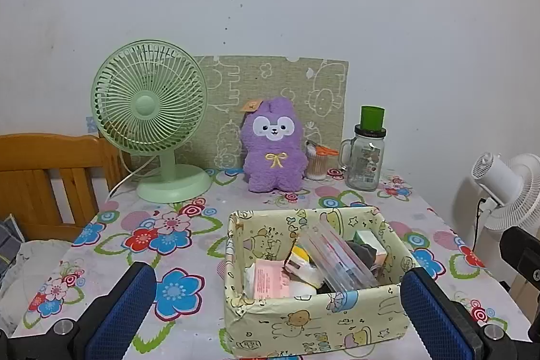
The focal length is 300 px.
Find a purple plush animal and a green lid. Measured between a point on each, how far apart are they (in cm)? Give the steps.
Purple plush animal: pixel (273, 153), depth ≈ 62.2 cm
Green lid: pixel (372, 118), depth ≈ 60.0 cm
Offset in the image plane ≈ 22.3 cm
Depth offset = 62.2 − 60.0 = 2.2 cm
Total distance = √(offset in the image plane² + depth offset²) = √(22.3² + 2.2²) = 22.4 cm
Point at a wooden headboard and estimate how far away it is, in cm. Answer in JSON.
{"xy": [24, 177], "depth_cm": 66.8}
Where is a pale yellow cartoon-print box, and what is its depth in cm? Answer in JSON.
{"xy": [312, 320], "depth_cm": 24.2}
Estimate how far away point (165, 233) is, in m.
0.482
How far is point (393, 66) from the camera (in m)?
0.685
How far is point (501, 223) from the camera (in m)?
0.664
